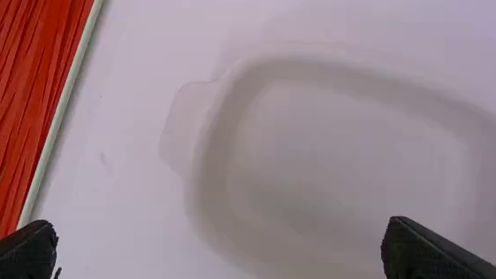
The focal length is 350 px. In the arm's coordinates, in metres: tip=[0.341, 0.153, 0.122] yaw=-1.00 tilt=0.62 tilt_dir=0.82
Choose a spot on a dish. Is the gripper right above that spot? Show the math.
Dish: pixel (342, 151)
Spot straight below the gripper: (260, 192)
Error right in the image ≈ 0.057 m
Error up in the image ≈ 0.028 m
Image right, in the arm's axes = (cos(yaw), sin(yaw)) = (cos(-1.00), sin(-1.00)) = (0.540, -0.841)
Image up, in the arm's axes = (-sin(yaw), cos(yaw)) = (0.841, 0.540)
Move = error right * image right + error up * image up = 0.057 * (0.540, -0.841) + 0.028 * (0.841, 0.540) = (0.054, -0.033) m
Target = tip + move = (0.341, 0.153) + (0.054, -0.033) = (0.395, 0.120) m
Distance to move = sqrt(0.054^2 + (-0.033)^2) = 0.063 m
Lined up (within 0.02 m)? 0.063 >= 0.02, so no
